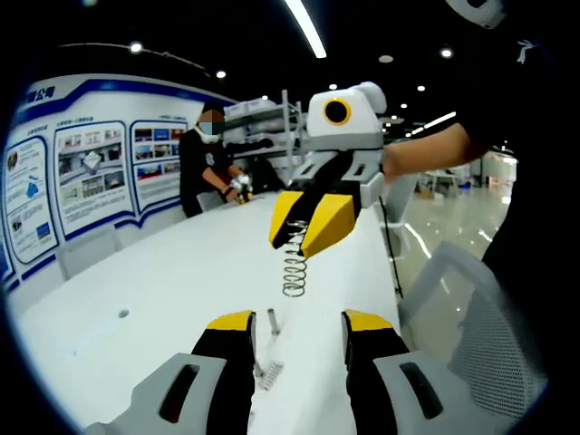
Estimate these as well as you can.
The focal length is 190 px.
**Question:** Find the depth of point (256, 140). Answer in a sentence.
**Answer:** Point (256, 140) appears at a camera distance of 2.39 metres.

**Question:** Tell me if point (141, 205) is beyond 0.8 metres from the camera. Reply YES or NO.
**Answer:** YES

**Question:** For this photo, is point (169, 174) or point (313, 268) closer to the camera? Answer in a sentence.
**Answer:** Comparing point (169, 174) with point (313, 268), the nearer to the camera is point (313, 268).

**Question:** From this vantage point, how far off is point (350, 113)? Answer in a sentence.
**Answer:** From the viewpoint of this photo, point (350, 113) is 0.16 metres away.

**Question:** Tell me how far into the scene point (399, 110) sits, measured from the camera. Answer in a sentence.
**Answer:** Along the camera's viewing axis, point (399, 110) is 4.50 metres out.

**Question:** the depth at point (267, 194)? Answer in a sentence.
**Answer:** The depth at point (267, 194) is 1.84 metres.

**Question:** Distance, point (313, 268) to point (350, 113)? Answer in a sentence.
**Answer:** The distance separating point (313, 268) and point (350, 113) is roughly 0.42 metres.

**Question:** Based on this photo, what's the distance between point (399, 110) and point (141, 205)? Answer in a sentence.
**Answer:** The actual distance between point (399, 110) and point (141, 205) is close to 6.53 metres.

